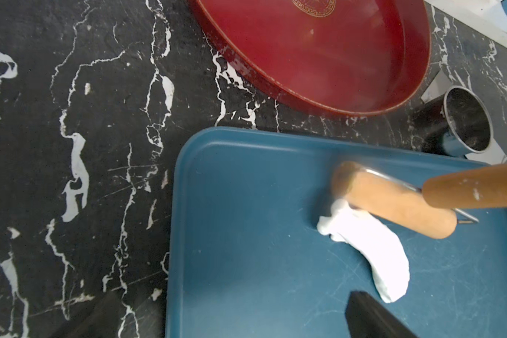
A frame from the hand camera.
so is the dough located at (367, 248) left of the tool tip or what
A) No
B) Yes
A
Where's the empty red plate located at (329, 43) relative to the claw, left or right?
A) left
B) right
B
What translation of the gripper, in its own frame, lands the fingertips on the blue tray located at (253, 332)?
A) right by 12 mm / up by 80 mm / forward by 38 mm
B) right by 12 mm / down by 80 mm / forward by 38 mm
B
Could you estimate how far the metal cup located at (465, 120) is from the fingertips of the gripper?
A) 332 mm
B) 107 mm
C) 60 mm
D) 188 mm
A
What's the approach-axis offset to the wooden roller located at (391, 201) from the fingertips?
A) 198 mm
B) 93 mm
B
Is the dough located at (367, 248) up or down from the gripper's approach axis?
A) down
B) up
A
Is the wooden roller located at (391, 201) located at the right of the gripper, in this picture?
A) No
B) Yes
B
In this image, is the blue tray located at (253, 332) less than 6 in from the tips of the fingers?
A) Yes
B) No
A
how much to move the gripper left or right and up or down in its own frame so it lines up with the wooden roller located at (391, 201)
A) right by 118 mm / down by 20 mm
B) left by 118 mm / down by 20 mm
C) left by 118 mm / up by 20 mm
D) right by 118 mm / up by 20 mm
A
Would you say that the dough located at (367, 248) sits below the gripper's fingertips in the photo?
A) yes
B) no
B
